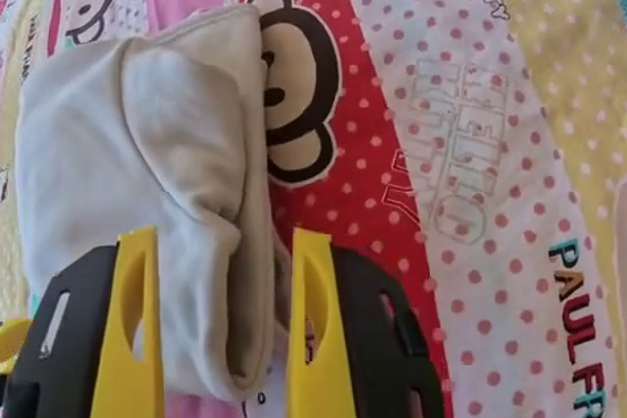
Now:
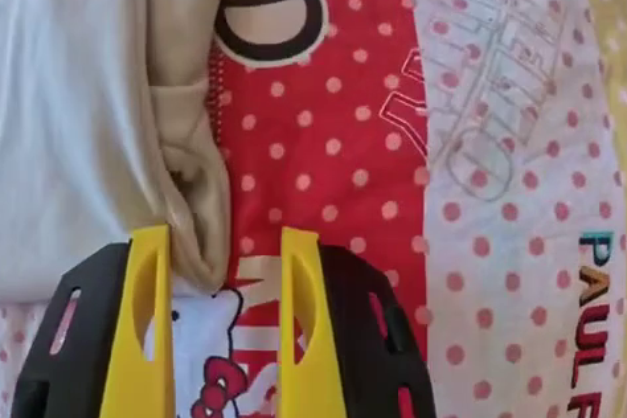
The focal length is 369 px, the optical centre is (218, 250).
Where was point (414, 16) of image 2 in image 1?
[394, 125]
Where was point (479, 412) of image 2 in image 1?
[496, 395]
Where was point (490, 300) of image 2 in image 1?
[486, 313]
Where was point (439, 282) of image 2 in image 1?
[447, 308]
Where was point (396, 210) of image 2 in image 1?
[407, 264]
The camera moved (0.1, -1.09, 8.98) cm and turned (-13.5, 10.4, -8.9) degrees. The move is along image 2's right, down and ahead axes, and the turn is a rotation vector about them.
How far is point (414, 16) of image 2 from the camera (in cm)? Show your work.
Same point in image 1: (394, 125)
Lens distortion: too large to triangulate
Depth ≈ 15.8 cm
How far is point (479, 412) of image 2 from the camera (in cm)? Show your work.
Same point in image 1: (496, 395)
Lens distortion: too large to triangulate
Depth ≈ 14.2 cm
